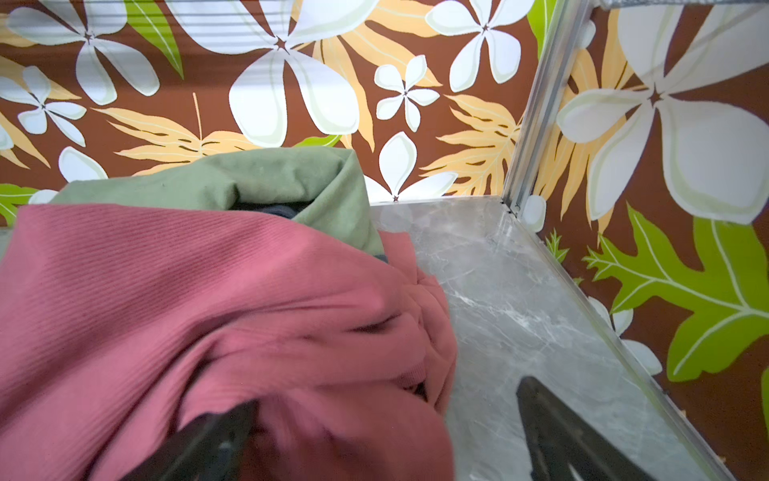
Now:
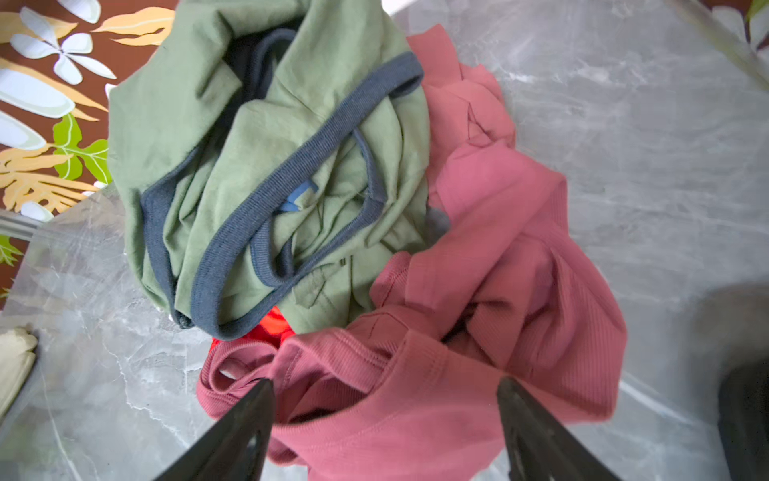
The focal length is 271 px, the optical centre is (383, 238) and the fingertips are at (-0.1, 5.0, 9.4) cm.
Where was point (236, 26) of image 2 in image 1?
[245, 197]
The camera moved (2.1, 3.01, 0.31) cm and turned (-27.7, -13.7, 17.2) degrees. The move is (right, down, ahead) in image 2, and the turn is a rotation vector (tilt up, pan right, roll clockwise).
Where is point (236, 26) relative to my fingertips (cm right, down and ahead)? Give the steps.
In image 1: (245, 197)
Lens distortion: small, but non-square pixels can throw off triangulation
Depth ≈ 14.7 cm
Right of the camera ≈ -8.0 cm
Down from the camera ≈ -10.8 cm
Offset = (right, down, depth) − fingertips = (-8.0, -10.8, 14.7) − (-0.1, 5.0, 9.4) = (-7.9, -15.8, 5.3) cm
Would the fingertips close on that exact spot? no
